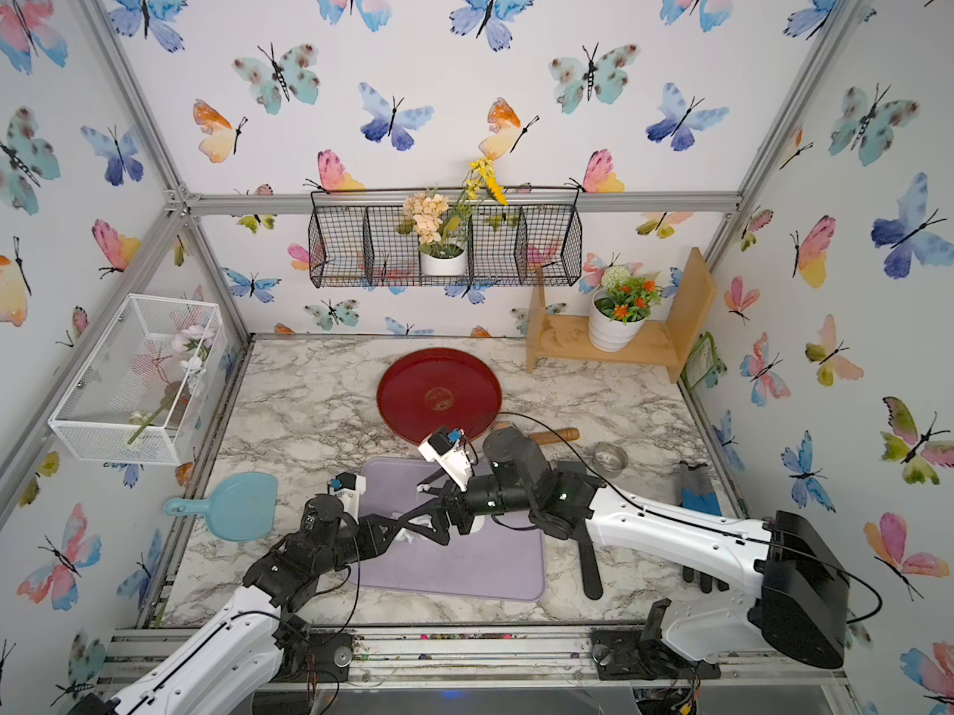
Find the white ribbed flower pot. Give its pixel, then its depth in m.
(606, 335), 1.059 m
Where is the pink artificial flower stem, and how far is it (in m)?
(194, 370), 0.720 m
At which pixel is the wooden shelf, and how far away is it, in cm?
(566, 339), 113.0 cm
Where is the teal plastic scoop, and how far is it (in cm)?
(239, 506), 92.6 cm
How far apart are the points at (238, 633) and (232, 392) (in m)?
0.760
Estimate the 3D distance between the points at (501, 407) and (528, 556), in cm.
34.2
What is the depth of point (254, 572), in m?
0.608
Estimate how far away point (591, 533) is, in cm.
55.1
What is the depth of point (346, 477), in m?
0.782
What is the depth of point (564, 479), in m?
0.617
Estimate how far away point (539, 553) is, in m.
0.862
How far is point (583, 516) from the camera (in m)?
0.543
